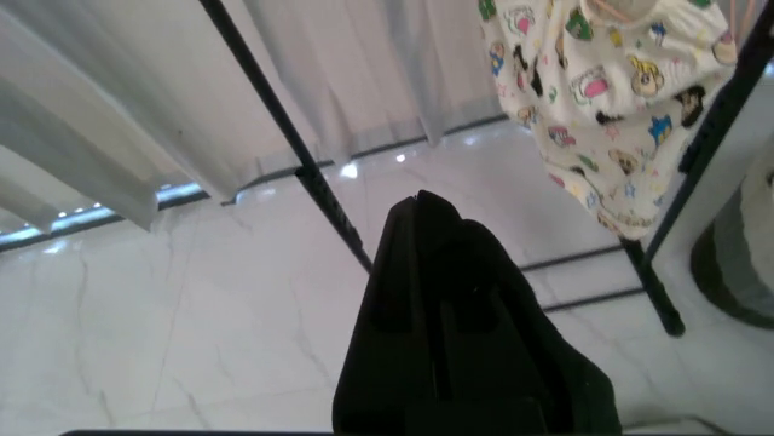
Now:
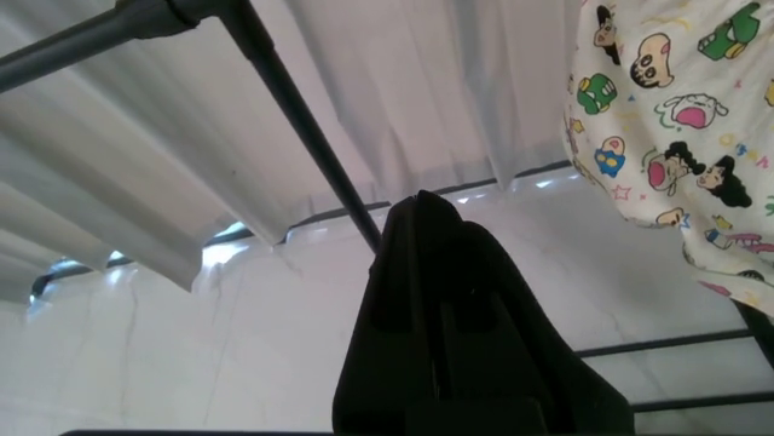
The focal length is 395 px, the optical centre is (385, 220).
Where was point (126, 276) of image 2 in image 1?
[73, 245]
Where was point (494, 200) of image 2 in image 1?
[427, 156]
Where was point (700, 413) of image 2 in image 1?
[583, 311]
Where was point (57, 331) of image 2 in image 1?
[0, 301]
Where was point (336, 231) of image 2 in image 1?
[284, 191]
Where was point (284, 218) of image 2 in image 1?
[234, 180]
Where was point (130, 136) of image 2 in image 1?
[75, 94]
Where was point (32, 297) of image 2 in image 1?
out of view
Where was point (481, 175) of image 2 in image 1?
[414, 133]
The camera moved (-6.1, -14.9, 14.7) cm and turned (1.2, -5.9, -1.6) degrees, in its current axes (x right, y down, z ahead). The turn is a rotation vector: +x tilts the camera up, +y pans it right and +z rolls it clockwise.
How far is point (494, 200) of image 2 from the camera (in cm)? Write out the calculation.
In image 1: (427, 156)
Lens distortion: small
Without the rotation = (427, 156) rotated by (-1.2, 5.9, 1.6) degrees = (470, 165)
Shift in y = 165 - 200 = -35 px
Pixels from centre = 165 - 220 = -55 px
Depth = (focal length * move down - pixels from centre * move ahead) / shift = (395 * (-14.9) - (-55) * 14.7) / (-35) = (-5885.5 - (-808.5)) / (-35) = -5077 / (-35) = 145.1 cm
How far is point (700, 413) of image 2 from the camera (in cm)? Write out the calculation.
In image 1: (583, 311)
Lens distortion: small
Without the rotation = (583, 311) rotated by (-1.2, 5.9, 1.6) degrees = (635, 332)
Shift in y = 332 - 413 = -81 px
Pixels from centre = 332 - 220 = 112 px
Depth = (focal length * move down - pixels from centre * move ahead) / shift = (395 * (-14.9) - 112 * 14.7) / (-81) = (-5885.5 - 1646.4) / (-81) = -7531.9 / (-81) = 93.0 cm
